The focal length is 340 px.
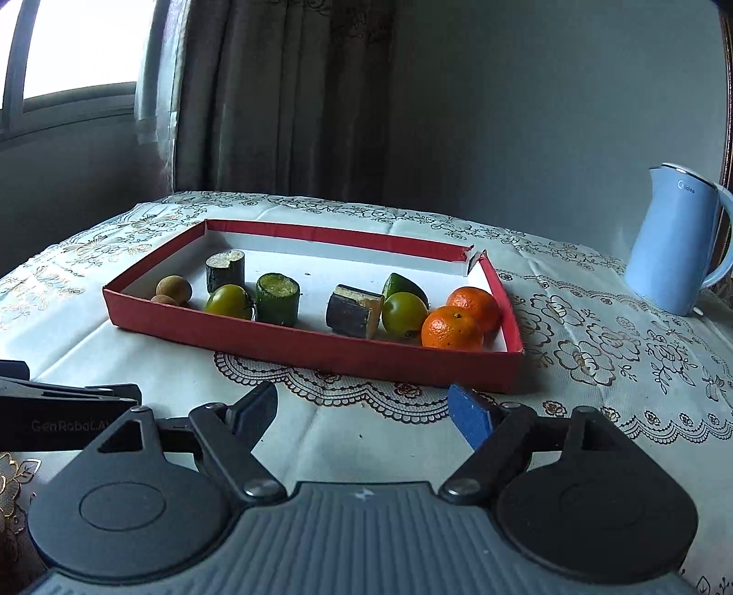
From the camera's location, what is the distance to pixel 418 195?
4.130ft

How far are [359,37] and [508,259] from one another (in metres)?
1.030

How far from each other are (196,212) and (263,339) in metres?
0.410

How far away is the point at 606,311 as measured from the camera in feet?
1.151

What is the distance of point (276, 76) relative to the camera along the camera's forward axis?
29.27 inches

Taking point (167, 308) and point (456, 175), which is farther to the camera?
point (456, 175)

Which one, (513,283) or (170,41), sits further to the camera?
(170,41)

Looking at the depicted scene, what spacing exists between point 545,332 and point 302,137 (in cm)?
87.6

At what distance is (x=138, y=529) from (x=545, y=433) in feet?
0.316

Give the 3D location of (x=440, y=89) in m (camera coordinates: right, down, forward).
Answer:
(0.289, -0.796, 1.063)

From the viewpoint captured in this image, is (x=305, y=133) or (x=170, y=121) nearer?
(x=170, y=121)

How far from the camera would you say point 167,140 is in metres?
0.621

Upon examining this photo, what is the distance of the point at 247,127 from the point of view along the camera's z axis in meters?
0.743

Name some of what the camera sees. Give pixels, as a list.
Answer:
- blue kettle [674, 242]

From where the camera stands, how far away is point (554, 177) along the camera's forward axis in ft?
3.185

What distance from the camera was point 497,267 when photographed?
0.427 metres

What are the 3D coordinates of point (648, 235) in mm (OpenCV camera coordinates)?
(465, -112, 407)

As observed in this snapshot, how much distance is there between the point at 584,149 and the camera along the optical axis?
0.877 metres
